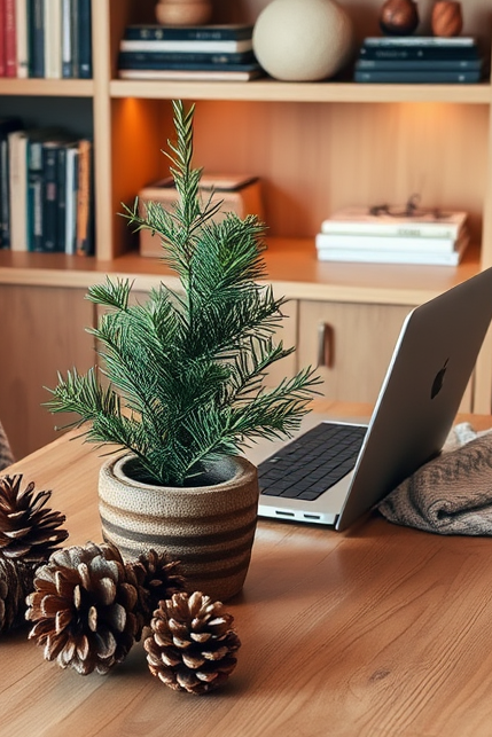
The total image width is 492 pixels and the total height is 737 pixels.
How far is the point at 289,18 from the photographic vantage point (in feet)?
10.2

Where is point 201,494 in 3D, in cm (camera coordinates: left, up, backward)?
(4, -12, -128)

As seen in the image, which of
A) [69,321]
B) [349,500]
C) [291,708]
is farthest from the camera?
[69,321]

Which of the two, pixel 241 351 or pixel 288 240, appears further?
pixel 288 240

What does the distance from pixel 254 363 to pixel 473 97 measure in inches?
72.3

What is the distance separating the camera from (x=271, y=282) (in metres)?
3.03

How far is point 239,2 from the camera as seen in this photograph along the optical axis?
3399mm

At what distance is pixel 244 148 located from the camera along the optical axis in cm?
349

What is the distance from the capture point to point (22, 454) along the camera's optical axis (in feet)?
10.8

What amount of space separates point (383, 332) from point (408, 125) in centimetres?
63

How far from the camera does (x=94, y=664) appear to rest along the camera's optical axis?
1.20m

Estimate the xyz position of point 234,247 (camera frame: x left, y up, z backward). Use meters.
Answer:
(0.01, 0.11, -1.25)

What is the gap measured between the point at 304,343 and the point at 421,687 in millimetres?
1900

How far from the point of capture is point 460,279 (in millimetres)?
3144

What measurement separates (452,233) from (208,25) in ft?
2.46

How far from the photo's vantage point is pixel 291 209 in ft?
11.5

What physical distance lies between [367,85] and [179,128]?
1.86 meters

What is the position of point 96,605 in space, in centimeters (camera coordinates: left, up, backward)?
(13, -21, -121)

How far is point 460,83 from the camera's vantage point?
3.05 metres

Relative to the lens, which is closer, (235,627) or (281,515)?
(235,627)

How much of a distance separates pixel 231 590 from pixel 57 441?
593 mm

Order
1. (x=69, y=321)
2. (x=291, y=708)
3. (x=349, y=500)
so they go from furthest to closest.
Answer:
(x=69, y=321) > (x=349, y=500) > (x=291, y=708)

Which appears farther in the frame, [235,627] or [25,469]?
[25,469]
